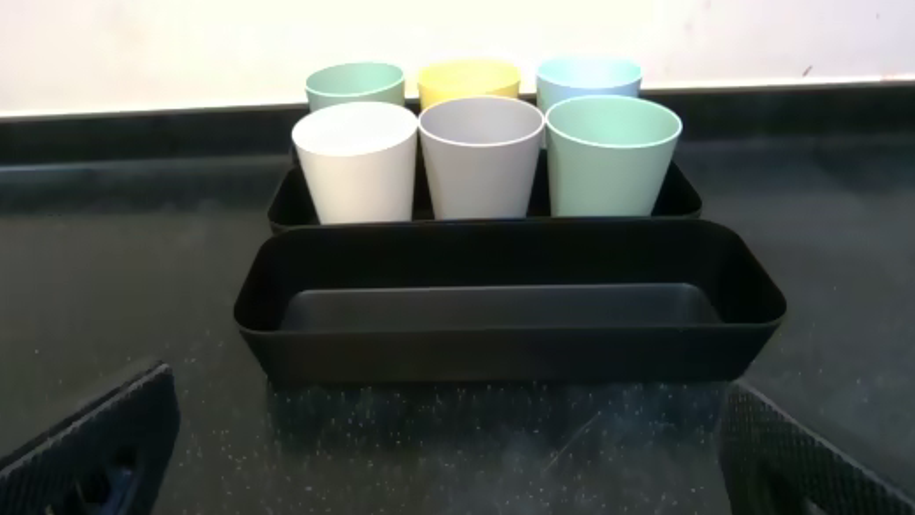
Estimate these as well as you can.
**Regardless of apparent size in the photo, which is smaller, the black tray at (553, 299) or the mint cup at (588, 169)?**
The mint cup.

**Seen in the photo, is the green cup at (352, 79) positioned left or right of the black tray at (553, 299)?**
Left.

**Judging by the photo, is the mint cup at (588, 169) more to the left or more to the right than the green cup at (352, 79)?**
Right.

